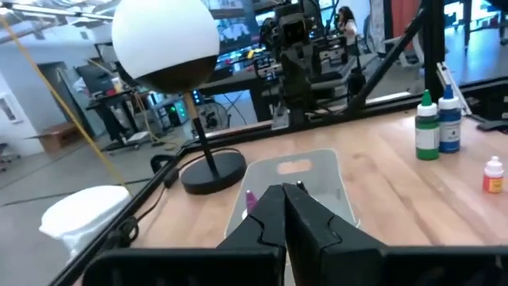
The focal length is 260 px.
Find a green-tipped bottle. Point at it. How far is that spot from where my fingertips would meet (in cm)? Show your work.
Where the fingertips would meet: at (279, 190), depth ≈ 11.0 cm
Green-tipped bottle: at (427, 117), depth ≈ 42.1 cm
Ahead = object depth − fingertip depth = 42.1 − 11.0 = 31.1 cm
Right of the fingertips ≈ 27.3 cm
Down from the fingertips ≈ -6.4 cm
Straight-line distance = √(ahead² + right² + down²) = √(31.1² + 27.3² + (-6.4)²) = 41.9 cm
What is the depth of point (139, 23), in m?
0.43
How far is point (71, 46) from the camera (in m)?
4.59
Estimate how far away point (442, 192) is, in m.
0.36
